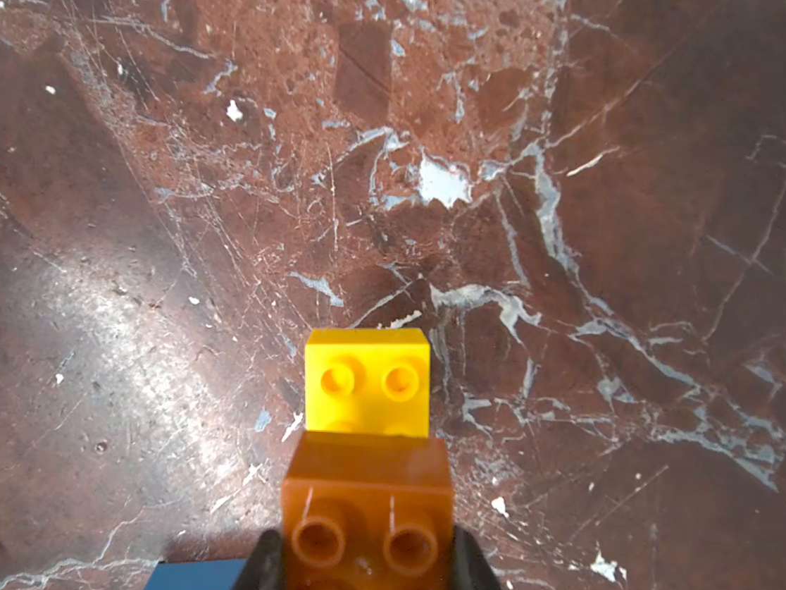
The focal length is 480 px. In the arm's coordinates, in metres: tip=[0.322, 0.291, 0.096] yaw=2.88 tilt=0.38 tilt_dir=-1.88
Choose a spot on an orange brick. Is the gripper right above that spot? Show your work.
Orange brick: at (365, 494)
Where the gripper would land: (365, 550)
Error right in the image ≈ 0.001 m
Error up in the image ≈ 0.014 m
Image right, in the arm's axes = (cos(yaw), sin(yaw)) = (cos(2.88), sin(2.88)) = (-0.966, 0.259)
Image up, in the arm's axes = (-sin(yaw), cos(yaw)) = (-0.259, -0.966)
Move = error right × image right + error up × image up = 0.001 × (-0.966, 0.259) + 0.014 × (-0.259, -0.966) = (-0.005, -0.013) m
New position = tip + move = (0.322, 0.291) + (-0.005, -0.013) = (0.317, 0.278) m
Distance to move = √((-0.005)² + (-0.013)²) = 0.014 m
Lined up (within 0.02 m)? 0.014 < 0.02, so yes
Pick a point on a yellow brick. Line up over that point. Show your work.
Yellow brick: at (365, 365)
Where the gripper would land: (365, 550)
Error right in the image ≈ 0.001 m
Error up in the image ≈ 0.027 m
Image right, in the arm's axes = (cos(yaw), sin(yaw)) = (cos(2.88), sin(2.88)) = (-0.966, 0.259)
Image up, in the arm's axes = (-sin(yaw), cos(yaw)) = (-0.259, -0.966)
Move = error right × image right + error up × image up = 0.001 × (-0.966, 0.259) + 0.027 × (-0.259, -0.966) = (-0.008, -0.026) m
New position = tip + move = (0.322, 0.291) + (-0.008, -0.026) = (0.314, 0.265) m
Distance to move = √((-0.008)² + (-0.026)²) = 0.027 m
Lined up before the move (within 0.02 m)? 0.027 ≥ 0.02, so no
